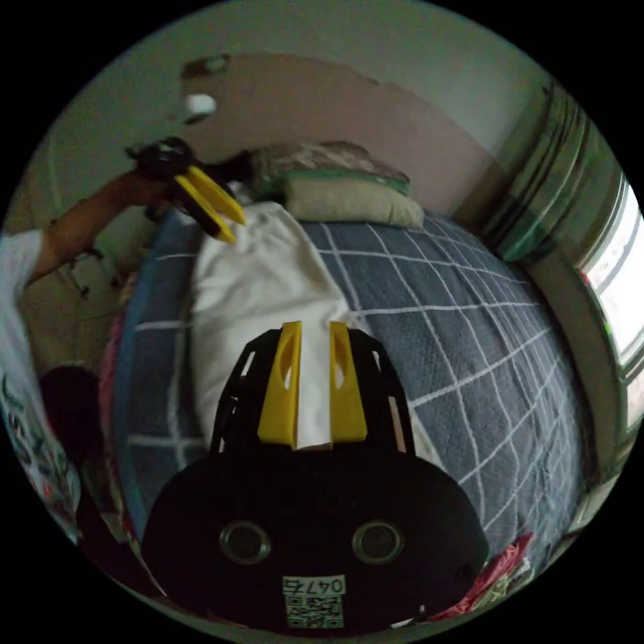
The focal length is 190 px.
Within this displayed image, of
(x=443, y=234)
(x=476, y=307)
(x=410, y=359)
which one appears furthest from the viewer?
(x=443, y=234)

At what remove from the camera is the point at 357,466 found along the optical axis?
0.149ft

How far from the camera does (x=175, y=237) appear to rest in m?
0.355

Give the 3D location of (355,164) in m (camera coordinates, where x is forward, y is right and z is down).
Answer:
(0.468, 0.107, -0.524)

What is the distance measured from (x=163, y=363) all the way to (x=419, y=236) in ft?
2.739

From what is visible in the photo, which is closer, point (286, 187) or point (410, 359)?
point (410, 359)

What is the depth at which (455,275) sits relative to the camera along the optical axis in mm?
533

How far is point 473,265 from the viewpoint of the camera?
633mm

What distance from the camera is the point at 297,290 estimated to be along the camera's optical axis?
325 millimetres

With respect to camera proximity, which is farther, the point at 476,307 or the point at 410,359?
the point at 476,307

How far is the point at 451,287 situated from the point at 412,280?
158mm

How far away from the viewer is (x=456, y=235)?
30.33 inches

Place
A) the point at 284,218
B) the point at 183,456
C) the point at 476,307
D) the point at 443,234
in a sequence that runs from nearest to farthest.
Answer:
1. the point at 183,456
2. the point at 284,218
3. the point at 476,307
4. the point at 443,234

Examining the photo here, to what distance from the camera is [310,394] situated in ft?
0.812

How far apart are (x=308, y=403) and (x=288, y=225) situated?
1.237 ft

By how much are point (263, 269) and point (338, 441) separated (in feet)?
1.054

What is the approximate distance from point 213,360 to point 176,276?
22.1 cm

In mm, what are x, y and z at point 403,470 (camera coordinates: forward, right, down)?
(43, 24, 43)

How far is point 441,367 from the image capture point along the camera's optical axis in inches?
12.67

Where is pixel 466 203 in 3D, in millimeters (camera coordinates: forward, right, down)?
(873, 961, -820)

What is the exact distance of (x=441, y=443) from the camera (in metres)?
0.247

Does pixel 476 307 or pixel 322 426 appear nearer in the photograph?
pixel 322 426

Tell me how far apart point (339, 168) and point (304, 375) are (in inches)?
22.57
